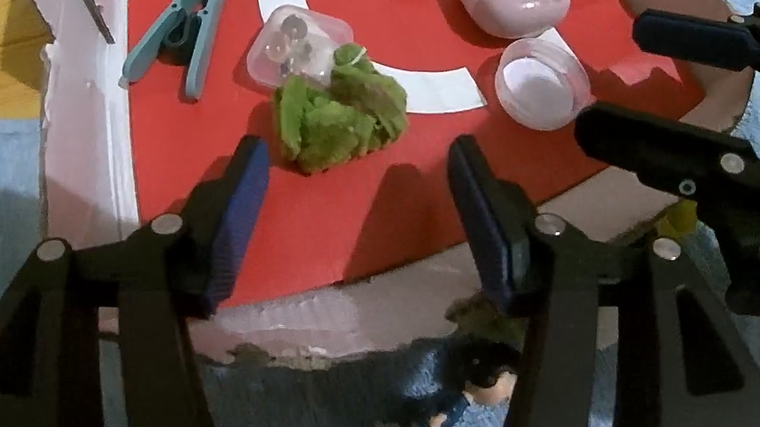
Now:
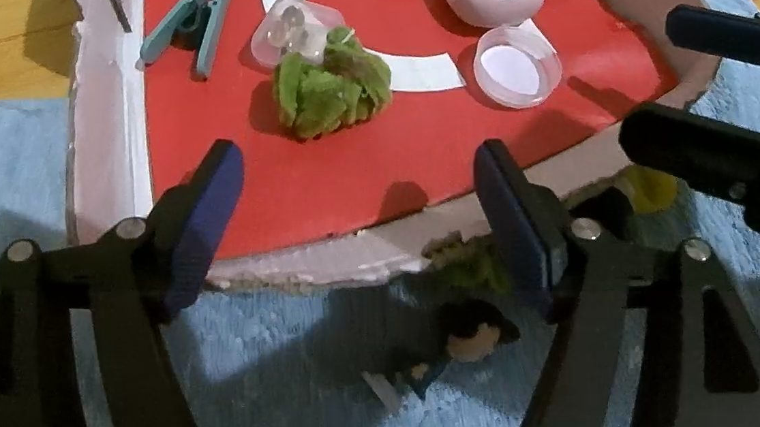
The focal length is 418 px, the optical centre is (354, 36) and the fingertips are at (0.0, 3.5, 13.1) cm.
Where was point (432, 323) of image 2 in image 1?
[448, 368]
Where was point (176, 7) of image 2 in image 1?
[163, 16]
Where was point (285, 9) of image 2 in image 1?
[286, 19]
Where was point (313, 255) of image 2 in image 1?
[322, 306]
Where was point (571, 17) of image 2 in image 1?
[595, 24]
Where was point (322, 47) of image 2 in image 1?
[328, 66]
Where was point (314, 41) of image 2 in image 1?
[319, 57]
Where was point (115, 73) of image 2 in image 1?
[94, 94]
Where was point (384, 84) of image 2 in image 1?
[400, 112]
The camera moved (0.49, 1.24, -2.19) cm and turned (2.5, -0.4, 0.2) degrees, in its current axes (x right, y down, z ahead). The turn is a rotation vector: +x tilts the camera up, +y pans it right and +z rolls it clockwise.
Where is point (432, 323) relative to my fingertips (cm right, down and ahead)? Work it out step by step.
Match in image 1: (448, 368)
Lens distortion: too large to triangulate
Estimated depth ≈ 12.0 cm
Right of the camera ≈ 2.7 cm
Down from the camera ≈ 10.1 cm
Offset = (right, down, depth) - fingertips = (2.7, 10.1, 12.0) - (0.0, 3.5, 13.1) = (2.7, 6.6, -1.1) cm
Between the fingers? no
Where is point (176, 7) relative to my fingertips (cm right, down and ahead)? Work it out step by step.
Match in image 1: (163, 16)
Lens distortion: small
With the camera's turn undone = (163, 16) rotated by (-2.5, 0.4, -0.2) degrees = (167, 35)
Shift in y = 35 - 7 = 28 px
Pixels from centre = 35 - 36 = -1 px
Depth = (focal length * move down - pixels from centre * move ahead) / shift = (418 * 1.24 - (-1) * (-2.19)) / 28 = (518.32 - 2.19) / 28 = 516.13 / 28 = 18.4 cm
Right of the camera ≈ -8.3 cm
Down from the camera ≈ -1.4 cm
Offset = (right, down, depth) - fingertips = (-8.3, -1.4, 18.4) - (0.0, 3.5, 13.1) = (-8.3, -4.9, 5.3) cm
Between the fingers? no
